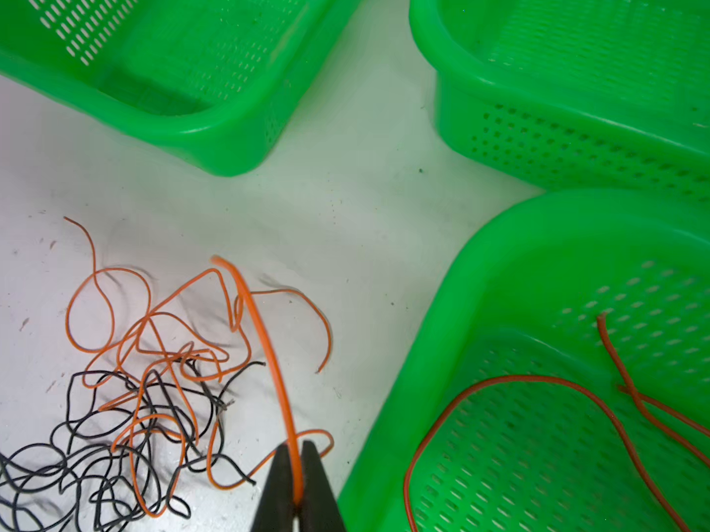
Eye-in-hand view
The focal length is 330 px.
Q: Next: the point at (70, 430) or the point at (619, 127), which is closer to the camera?
A: point at (619, 127)
Q: Estimate the true distance between the point at (545, 276) and the point at (619, 127). Give it in cm. Roughly is fine.
A: 6
Q: Looking at this photo, would you say the point at (545, 276) is nearer to the camera than the point at (680, 395)?
A: yes
